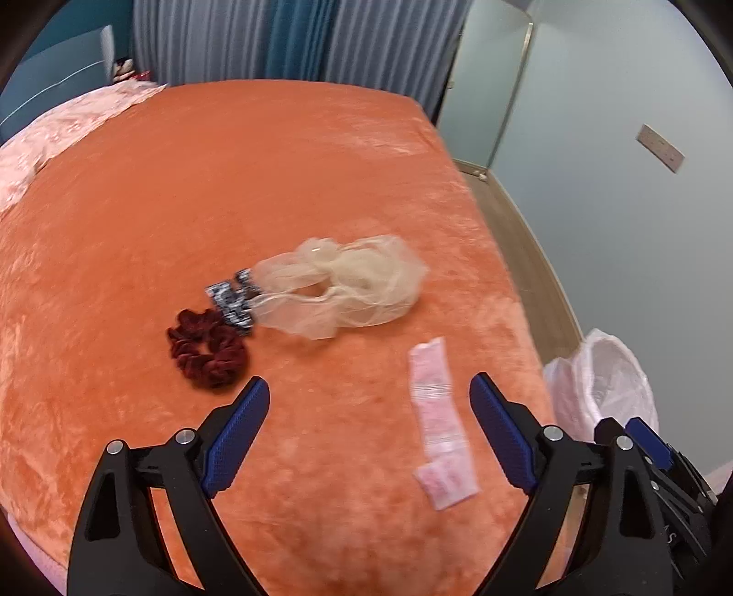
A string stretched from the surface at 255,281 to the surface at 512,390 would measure 31.1 cm.
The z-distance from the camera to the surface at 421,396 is 25.6 cm.
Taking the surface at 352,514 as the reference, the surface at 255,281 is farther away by 10.6 cm.
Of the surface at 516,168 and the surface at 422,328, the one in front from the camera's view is the surface at 422,328.
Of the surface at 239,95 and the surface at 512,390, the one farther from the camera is the surface at 239,95.
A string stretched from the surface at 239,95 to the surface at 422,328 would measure 110.7 cm.
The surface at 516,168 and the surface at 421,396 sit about 180.4 cm from each other.
